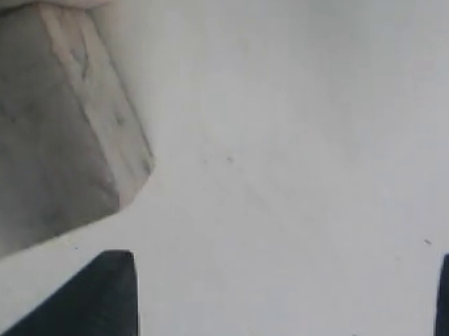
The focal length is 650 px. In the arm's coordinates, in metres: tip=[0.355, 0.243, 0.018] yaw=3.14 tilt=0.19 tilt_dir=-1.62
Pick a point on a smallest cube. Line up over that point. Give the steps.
Smallest cube: at (0, 138)
Where the gripper would land: (279, 227)
Error right in the picture ≈ -0.046 m
Error up in the picture ≈ 0.030 m
Picture right, in the arm's axes = (cos(yaw), sin(yaw)) = (cos(3.14), sin(3.14)) = (-1.000, 0.002)
Picture up, in the arm's axes = (-sin(yaw), cos(yaw)) = (-0.002, -1.000)
Move = error right × picture right + error up × picture up = -0.046 × (-1.000, 0.002) + 0.030 × (-0.002, -1.000) = (0.046, -0.030) m
Target = tip + move = (0.355, 0.243) + (0.046, -0.030) = (0.401, 0.213) m
Length of the move = √(0.046² + (-0.030)²) = 0.055 m
Lined up before the move (within 0.02 m)? 0.055 ≥ 0.02, so no
